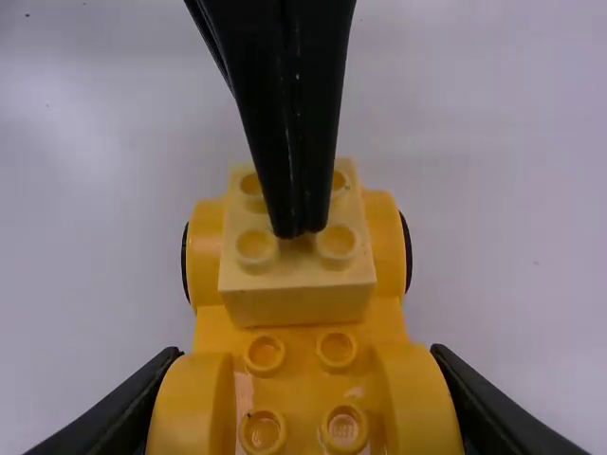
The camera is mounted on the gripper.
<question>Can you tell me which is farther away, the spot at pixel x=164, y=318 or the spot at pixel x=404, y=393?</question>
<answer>The spot at pixel x=164, y=318</answer>
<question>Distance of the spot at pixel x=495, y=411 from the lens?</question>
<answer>About 6.3 centimeters</answer>
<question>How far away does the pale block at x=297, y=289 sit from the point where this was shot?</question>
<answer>About 7.7 centimeters</answer>
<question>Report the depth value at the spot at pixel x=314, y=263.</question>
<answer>About 7.8 centimeters</answer>
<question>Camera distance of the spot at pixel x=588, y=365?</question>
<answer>About 10.0 centimeters</answer>
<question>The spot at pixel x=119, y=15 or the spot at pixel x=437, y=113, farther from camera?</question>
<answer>The spot at pixel x=119, y=15</answer>
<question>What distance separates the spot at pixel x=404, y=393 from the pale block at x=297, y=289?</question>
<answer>About 2.8 centimeters</answer>
